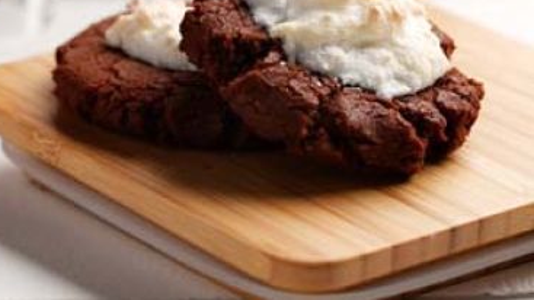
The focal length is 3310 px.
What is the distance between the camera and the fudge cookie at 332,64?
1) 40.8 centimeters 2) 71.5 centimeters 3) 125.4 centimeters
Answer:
2) 71.5 centimeters
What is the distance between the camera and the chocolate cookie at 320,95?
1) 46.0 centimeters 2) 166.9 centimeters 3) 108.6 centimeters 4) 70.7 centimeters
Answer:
4) 70.7 centimeters
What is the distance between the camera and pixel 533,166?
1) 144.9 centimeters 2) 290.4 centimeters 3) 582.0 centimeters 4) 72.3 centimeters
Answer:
4) 72.3 centimeters
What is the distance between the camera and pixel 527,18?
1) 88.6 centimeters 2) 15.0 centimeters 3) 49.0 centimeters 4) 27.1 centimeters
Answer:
1) 88.6 centimeters
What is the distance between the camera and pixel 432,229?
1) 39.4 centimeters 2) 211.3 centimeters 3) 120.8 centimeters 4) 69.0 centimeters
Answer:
4) 69.0 centimeters
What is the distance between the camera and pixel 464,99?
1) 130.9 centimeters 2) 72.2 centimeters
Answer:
2) 72.2 centimeters
